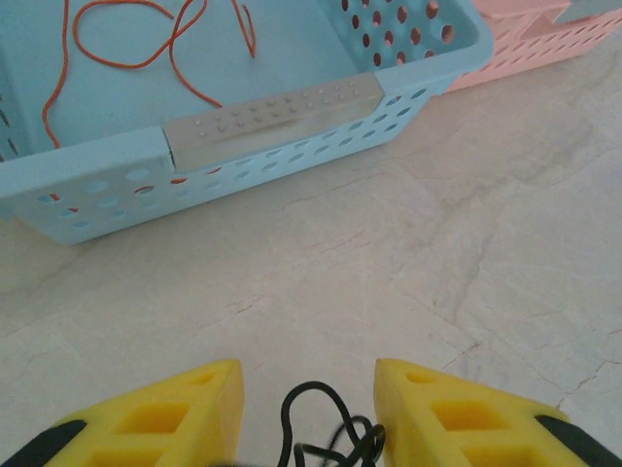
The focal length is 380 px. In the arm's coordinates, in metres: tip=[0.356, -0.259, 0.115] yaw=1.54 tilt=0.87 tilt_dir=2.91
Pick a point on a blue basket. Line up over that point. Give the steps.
Blue basket: pixel (370, 73)
Where the gripper would land: (262, 386)
Gap right in the picture ≈ 0.025 m
Gap up in the picture ≈ 0.106 m
Picture right, in the arm's axes = (cos(yaw), sin(yaw)) = (cos(1.54), sin(1.54)) = (0.031, 1.000)
Picture up, in the arm's axes = (-sin(yaw), cos(yaw)) = (-1.000, 0.031)
Move = gap right · picture right + gap up · picture up = 0.025 · (0.031, 1.000) + 0.106 · (-1.000, 0.031) = (-0.105, 0.028) m
New position = tip + move = (0.356, -0.259) + (-0.105, 0.028) = (0.251, -0.231) m
Length of the move = √((-0.105)² + 0.028²) = 0.109 m
Lined up before moving (within 0.02 m)? 0.109 ≥ 0.02, so no
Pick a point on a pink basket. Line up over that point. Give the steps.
Pink basket: pixel (530, 41)
Where the gripper would land: (262, 386)
Gap right in the picture ≈ 0.149 m
Gap up in the picture ≈ 0.194 m
Picture right, in the arm's axes = (cos(yaw), sin(yaw)) = (cos(1.54), sin(1.54)) = (0.031, 1.000)
Picture up, in the arm's axes = (-sin(yaw), cos(yaw)) = (-1.000, 0.031)
Move = gap right · picture right + gap up · picture up = 0.149 · (0.031, 1.000) + 0.194 · (-1.000, 0.031) = (-0.189, 0.155) m
New position = tip + move = (0.356, -0.259) + (-0.189, 0.155) = (0.167, -0.104) m
Length of the move = √((-0.189)² + 0.155²) = 0.244 m
Lined up before moving (within 0.02 m)? 0.244 ≥ 0.02, so no
